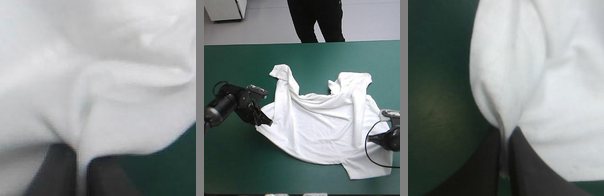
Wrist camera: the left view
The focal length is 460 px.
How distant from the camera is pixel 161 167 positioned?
17.0 cm

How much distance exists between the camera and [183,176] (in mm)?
171

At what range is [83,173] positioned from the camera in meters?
0.105

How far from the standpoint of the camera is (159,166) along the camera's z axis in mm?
169
